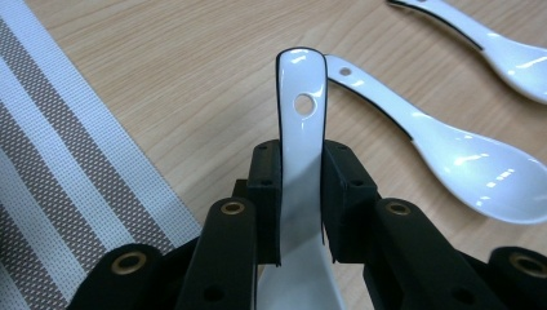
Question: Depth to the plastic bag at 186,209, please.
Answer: I can't answer that: there isn't a plastic bag in the photo.

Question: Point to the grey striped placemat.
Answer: 58,160

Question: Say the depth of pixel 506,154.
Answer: 14.1 centimetres.

